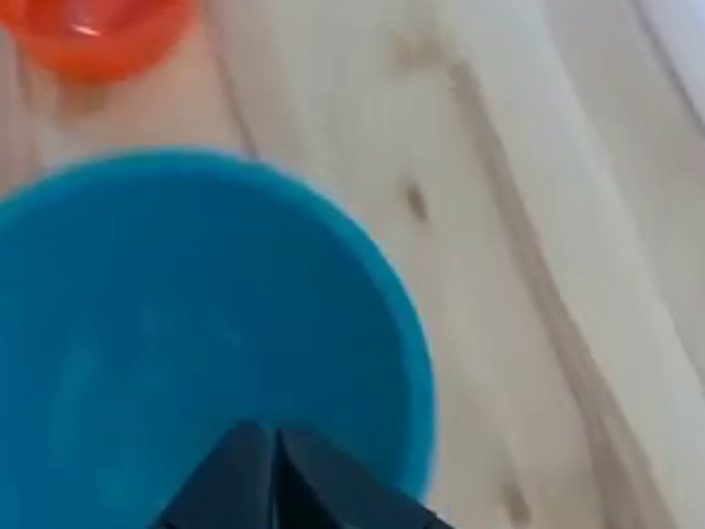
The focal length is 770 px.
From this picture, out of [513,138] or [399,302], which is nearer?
[399,302]

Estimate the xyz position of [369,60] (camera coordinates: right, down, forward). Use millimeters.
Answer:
(6, -102, 406)

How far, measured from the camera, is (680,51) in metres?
0.42

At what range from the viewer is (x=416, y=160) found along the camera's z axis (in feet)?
1.27

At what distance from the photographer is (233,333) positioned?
27.3cm

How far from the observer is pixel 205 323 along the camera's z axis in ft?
0.90

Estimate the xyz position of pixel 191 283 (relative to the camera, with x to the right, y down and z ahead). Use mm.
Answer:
(-56, 6, 264)

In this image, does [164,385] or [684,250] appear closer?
[164,385]

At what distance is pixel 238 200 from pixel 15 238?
0.07 metres

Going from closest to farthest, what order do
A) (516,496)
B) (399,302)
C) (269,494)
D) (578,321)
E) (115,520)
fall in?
(269,494), (399,302), (115,520), (516,496), (578,321)

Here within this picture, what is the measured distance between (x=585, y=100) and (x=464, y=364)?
0.15 m

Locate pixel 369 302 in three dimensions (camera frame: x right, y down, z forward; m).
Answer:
(0.004, 0.011, 0.231)

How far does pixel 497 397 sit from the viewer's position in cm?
34.9

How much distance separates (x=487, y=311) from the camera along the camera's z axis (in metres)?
0.36

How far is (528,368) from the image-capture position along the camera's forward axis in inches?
14.00

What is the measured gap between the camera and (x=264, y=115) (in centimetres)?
39.0

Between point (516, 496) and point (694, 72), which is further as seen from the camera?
point (694, 72)

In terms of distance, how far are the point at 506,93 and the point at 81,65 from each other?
20.8cm

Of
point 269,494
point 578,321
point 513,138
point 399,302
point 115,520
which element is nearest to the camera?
point 269,494

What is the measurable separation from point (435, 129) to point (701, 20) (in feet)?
0.48

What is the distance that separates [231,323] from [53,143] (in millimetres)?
169

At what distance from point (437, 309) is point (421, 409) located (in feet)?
0.47

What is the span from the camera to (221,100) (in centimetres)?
39.1
